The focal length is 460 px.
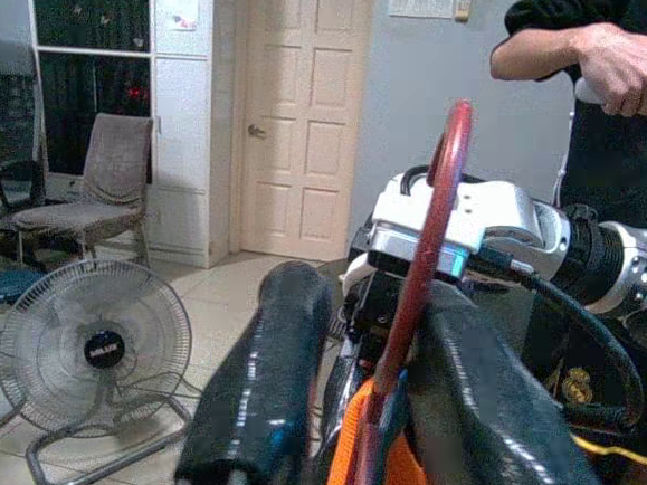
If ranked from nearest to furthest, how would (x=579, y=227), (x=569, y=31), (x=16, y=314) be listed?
(x=579, y=227) < (x=569, y=31) < (x=16, y=314)

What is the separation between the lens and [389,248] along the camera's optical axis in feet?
0.641

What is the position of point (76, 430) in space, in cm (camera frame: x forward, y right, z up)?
(119.5, -66.1, -50.4)

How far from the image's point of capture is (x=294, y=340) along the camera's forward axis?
6.9 centimetres

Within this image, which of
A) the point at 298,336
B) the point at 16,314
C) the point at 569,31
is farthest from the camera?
the point at 16,314

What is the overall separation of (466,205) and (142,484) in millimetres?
1142

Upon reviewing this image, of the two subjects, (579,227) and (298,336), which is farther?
(579,227)

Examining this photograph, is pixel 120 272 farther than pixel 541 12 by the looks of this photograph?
Yes

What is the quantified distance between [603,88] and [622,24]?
225 millimetres

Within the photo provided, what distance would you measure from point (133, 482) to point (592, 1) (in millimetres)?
1352

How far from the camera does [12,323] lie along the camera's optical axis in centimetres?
102.0

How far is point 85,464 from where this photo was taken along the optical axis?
113.3cm

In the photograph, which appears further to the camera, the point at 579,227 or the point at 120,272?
the point at 120,272

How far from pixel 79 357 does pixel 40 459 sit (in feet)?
0.967

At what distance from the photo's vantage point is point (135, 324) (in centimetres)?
120.1

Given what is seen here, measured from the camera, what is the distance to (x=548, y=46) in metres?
0.606

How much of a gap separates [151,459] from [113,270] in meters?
0.505

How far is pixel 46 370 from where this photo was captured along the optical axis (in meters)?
1.052

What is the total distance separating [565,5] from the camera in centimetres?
65.5

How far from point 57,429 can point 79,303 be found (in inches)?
12.38

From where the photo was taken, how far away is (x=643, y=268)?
0.996 ft

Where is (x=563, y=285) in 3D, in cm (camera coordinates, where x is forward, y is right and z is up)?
(31.6, 16.9, -3.0)

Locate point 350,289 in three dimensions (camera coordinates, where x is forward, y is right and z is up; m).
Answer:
(0.282, 0.017, -0.030)
